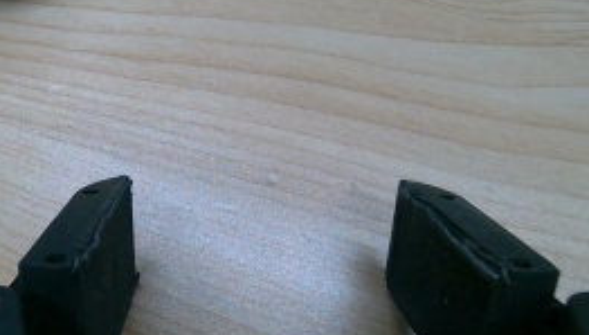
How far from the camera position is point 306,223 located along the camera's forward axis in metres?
0.12

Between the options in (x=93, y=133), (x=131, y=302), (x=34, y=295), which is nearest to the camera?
(x=34, y=295)

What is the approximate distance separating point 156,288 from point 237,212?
0.085 feet

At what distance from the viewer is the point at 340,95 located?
5.42 inches

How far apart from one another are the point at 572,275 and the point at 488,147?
0.118 ft

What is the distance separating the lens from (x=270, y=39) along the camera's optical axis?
14.6 centimetres

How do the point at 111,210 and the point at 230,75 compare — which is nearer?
the point at 111,210

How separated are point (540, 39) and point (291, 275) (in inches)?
4.27

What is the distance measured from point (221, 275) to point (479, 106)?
0.09 metres

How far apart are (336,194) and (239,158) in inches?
1.00

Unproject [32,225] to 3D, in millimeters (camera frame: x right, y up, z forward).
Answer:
(-61, -13, 105)

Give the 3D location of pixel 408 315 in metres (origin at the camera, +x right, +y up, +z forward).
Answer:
(0.022, -0.029, 0.099)

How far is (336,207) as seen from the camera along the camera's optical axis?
0.12m

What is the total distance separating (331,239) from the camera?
0.373 feet

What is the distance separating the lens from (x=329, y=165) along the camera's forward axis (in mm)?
125

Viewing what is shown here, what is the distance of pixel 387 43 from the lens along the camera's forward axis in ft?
0.49

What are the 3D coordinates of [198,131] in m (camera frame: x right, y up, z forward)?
(-0.025, 0.009, 0.125)

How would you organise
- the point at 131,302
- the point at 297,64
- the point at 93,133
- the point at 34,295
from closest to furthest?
the point at 34,295 < the point at 131,302 < the point at 93,133 < the point at 297,64

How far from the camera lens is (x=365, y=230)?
116 millimetres

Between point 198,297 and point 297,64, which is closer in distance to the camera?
point 198,297

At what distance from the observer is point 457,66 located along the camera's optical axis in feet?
0.49

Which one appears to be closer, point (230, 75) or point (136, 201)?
point (136, 201)

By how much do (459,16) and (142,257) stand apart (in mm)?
120
